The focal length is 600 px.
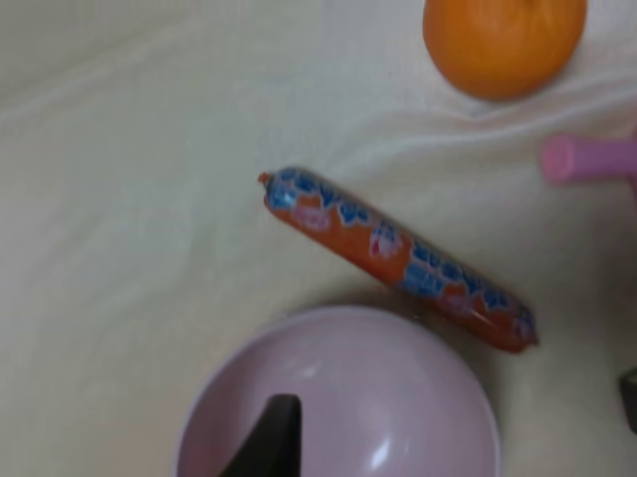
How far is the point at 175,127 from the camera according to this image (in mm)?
334

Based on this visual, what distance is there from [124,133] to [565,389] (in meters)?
0.294

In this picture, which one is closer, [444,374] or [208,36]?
[444,374]

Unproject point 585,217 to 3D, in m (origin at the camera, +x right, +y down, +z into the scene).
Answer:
(0.154, -0.015, 0.359)

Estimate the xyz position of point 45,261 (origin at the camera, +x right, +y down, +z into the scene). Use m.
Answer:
(-0.153, 0.011, 0.333)

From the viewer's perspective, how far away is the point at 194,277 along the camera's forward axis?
34.0 centimetres

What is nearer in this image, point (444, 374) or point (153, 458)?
point (444, 374)

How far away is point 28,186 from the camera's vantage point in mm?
329

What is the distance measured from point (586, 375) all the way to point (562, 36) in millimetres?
199

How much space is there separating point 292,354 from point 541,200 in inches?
6.72

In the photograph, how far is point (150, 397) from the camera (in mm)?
342

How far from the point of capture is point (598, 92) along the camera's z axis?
355 mm

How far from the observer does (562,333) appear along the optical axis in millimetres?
362

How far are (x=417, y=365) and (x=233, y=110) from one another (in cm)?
17.1

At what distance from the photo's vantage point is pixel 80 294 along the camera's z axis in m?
0.336

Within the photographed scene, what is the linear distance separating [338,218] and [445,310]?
7.7 cm

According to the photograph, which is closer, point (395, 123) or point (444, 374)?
point (444, 374)

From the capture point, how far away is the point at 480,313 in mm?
324

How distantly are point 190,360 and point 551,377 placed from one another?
212 mm

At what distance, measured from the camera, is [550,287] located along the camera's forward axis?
1.179 ft

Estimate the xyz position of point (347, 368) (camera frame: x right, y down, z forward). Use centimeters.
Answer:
(1.3, 6.9, 33.3)
